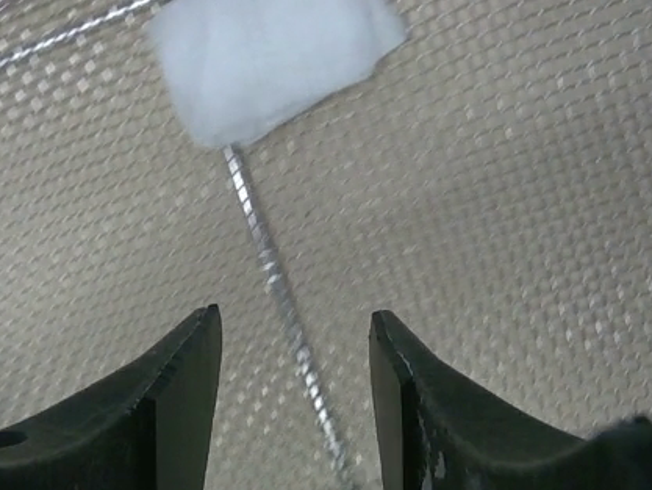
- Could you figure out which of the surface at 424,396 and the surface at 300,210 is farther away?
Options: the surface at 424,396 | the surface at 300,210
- the surface at 300,210
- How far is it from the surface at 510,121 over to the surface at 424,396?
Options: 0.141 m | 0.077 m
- 0.141 m
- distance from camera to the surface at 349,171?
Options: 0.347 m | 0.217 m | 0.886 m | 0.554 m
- 0.217 m
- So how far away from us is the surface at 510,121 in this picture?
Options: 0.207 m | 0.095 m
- 0.207 m
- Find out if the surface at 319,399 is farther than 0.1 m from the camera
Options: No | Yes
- Yes
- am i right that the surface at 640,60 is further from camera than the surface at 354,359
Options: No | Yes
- No
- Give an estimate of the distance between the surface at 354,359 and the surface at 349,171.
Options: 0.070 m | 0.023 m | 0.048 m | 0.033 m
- 0.070 m
